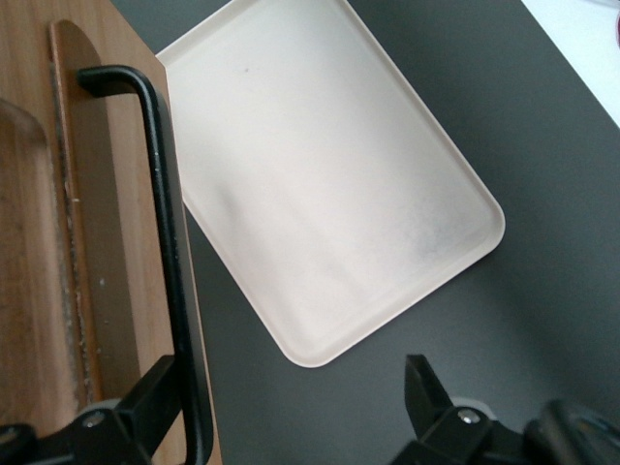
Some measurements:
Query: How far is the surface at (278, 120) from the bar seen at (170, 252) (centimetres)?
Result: 29.7 centimetres.
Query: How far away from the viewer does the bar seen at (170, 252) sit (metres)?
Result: 0.135 metres.
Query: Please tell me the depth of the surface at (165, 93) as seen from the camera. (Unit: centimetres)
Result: 23.9 centimetres.
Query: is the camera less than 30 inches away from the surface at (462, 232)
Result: Yes.
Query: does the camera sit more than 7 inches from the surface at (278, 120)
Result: Yes.
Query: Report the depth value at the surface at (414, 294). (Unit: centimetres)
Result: 38.7 centimetres.
